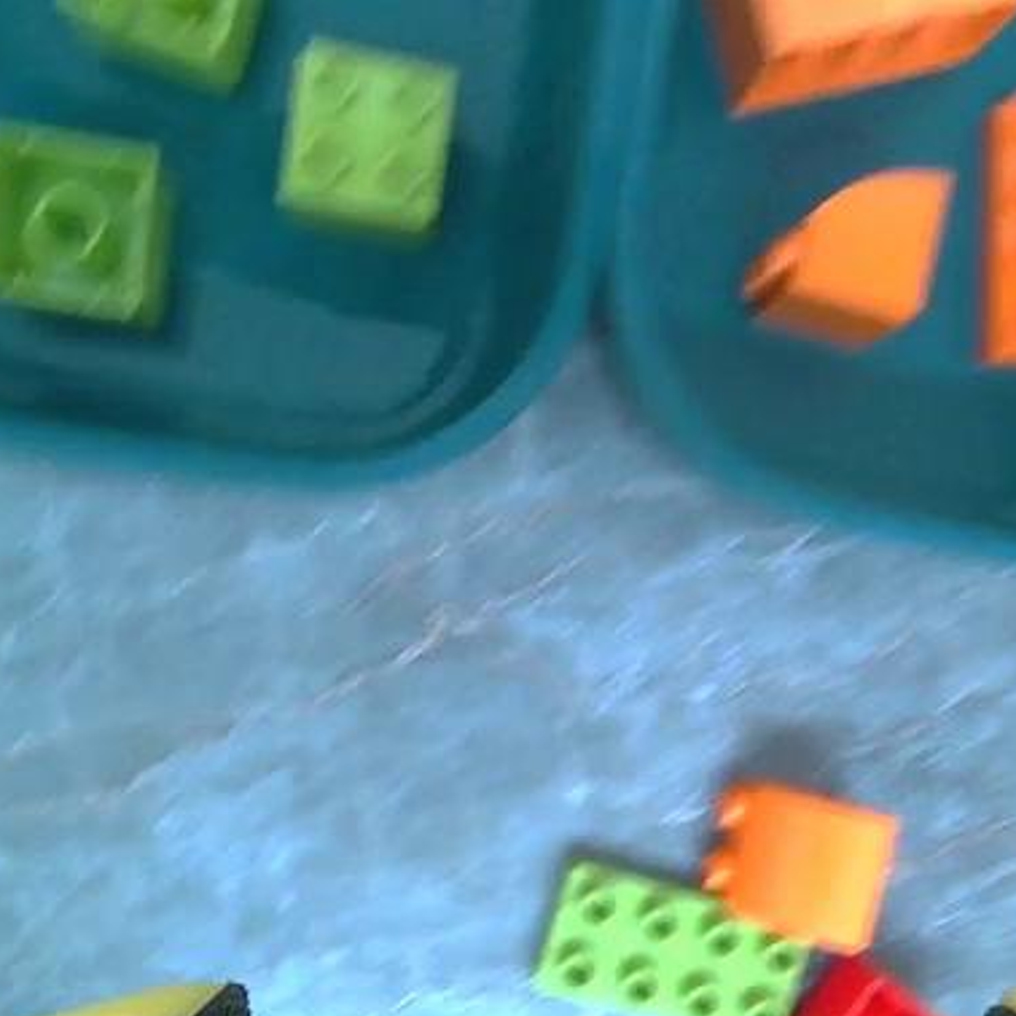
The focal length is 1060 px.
Scanning this image right to left, as in Arabic, would you reach the teal tray at (x=321, y=358) before or after the centre?
After.

Which way, right or left, should the orange curved brick at (x=845, y=278) be pushed, as seen from the camera, to bring it to the middle of the picture?
Left.

